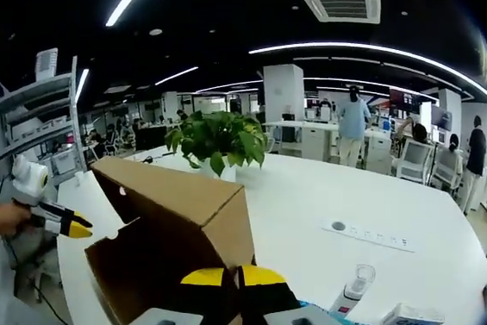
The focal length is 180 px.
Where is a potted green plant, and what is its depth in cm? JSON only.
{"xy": [217, 141], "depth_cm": 58.0}
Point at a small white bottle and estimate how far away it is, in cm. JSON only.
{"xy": [355, 288], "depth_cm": 15.9}
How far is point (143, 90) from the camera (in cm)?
536.3
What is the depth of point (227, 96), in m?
5.673
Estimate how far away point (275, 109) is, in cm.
513.6
